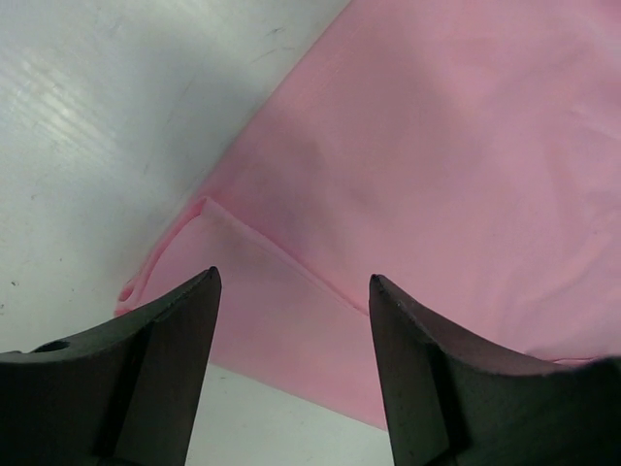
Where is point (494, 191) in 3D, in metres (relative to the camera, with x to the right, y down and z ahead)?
(0.133, -0.031, 0.271)

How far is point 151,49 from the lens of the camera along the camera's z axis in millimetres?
168

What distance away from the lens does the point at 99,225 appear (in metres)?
0.194

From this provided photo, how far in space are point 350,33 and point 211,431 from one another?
28.6cm

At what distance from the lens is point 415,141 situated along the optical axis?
232mm

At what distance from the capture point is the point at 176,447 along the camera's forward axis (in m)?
0.105

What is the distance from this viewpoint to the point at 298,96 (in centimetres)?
19.8

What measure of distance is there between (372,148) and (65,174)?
0.530 ft

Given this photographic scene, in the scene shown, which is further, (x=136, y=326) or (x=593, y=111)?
(x=593, y=111)

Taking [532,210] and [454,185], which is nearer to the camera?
[454,185]

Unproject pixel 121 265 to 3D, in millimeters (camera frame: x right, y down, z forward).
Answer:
(-103, 16, 207)

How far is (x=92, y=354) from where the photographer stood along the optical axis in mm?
67

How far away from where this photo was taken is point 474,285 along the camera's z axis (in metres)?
0.310

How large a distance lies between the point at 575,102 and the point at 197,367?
0.962 ft

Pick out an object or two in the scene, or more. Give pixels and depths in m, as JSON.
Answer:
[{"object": "white table", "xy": [86, 107], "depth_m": 0.169}]

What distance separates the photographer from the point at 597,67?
25.3 cm

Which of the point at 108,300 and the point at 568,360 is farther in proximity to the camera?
the point at 568,360

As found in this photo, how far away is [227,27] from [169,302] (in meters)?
0.132
